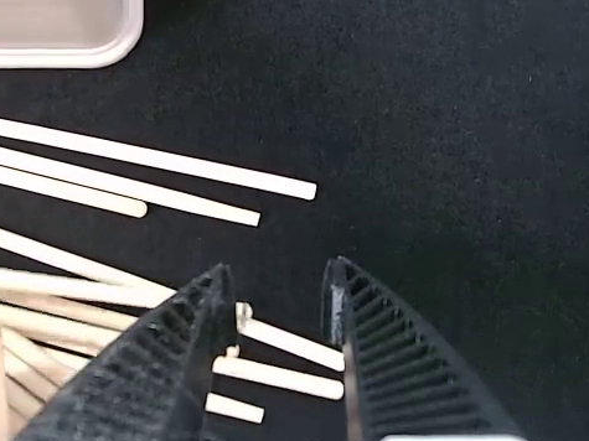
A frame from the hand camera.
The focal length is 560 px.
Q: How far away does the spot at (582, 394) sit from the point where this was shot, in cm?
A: Roughly 18.6 centimetres.
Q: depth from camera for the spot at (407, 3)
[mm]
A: Approximately 206 millimetres.
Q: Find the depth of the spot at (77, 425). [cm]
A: About 9.1 centimetres from the camera.
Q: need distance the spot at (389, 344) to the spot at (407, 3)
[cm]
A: roughly 14.4 centimetres
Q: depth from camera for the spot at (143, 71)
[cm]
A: It's roughly 19.8 centimetres from the lens.
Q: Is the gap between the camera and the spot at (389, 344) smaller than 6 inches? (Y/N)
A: Y
